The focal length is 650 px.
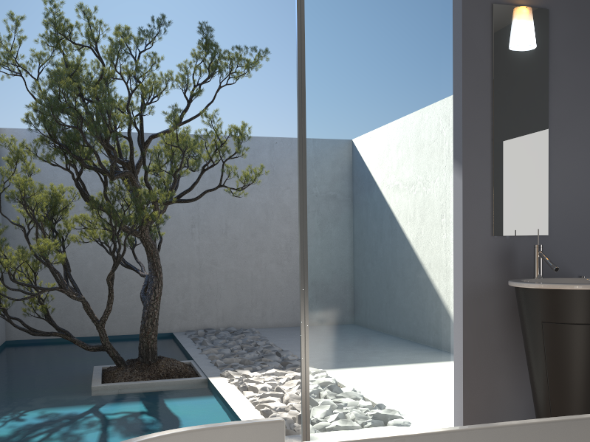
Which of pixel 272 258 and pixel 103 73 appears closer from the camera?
pixel 103 73

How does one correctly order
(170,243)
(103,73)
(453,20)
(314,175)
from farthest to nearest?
1. (170,243)
2. (103,73)
3. (453,20)
4. (314,175)

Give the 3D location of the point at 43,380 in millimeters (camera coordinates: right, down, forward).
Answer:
(-2354, 1493, 6015)

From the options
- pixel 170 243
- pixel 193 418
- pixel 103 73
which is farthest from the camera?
pixel 170 243

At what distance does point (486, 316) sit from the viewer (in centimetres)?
361

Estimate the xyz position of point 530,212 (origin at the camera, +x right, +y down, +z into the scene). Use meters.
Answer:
(1.33, -0.04, 3.70)

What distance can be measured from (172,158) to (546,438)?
13.1 ft

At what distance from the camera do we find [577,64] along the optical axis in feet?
12.6

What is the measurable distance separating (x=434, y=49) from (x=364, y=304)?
1.47m

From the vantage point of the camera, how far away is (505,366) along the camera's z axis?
363cm

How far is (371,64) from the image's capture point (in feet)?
11.8

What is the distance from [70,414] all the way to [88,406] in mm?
228

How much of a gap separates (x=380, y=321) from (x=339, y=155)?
0.93 metres

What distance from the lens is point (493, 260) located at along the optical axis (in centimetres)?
364

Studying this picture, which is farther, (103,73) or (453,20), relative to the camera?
(103,73)

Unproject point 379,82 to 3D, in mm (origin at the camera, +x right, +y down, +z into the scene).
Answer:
(460, -748, 3614)

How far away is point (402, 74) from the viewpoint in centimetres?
365

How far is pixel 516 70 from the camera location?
12.2ft

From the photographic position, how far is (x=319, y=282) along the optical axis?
3.47 metres

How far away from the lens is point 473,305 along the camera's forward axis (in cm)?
359

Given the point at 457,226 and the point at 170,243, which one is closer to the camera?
the point at 457,226

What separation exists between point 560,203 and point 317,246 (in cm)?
146

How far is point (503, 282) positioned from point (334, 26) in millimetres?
1677
